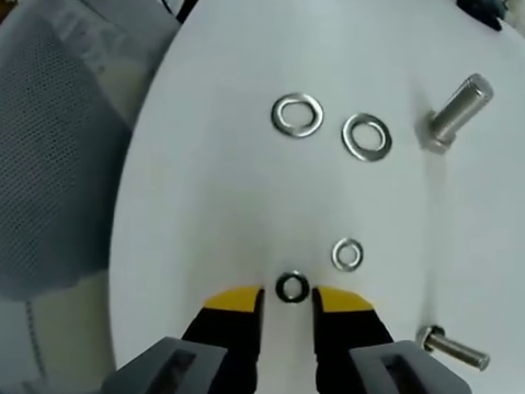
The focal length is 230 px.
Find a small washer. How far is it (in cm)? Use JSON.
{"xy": [299, 132], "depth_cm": 14.8}
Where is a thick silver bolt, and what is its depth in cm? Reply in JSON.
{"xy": [431, 338], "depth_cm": 9.8}
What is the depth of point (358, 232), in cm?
12.9
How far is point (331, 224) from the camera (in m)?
0.131
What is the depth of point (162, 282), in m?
0.124
